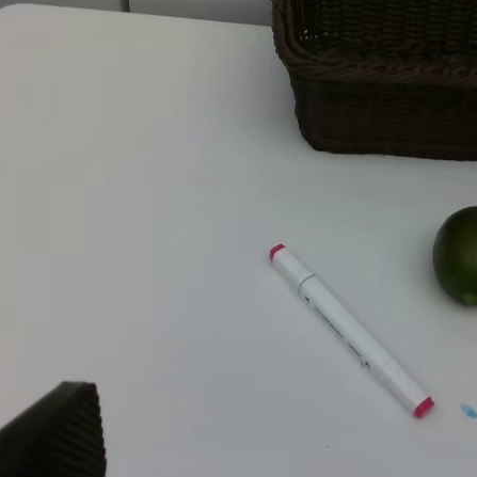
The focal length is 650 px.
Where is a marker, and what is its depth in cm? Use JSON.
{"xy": [376, 359], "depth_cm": 43.0}
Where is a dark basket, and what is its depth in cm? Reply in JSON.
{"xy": [461, 70], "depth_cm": 46.6}
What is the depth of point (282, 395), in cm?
42.1
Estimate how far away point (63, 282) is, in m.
0.454
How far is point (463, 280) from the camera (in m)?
0.449
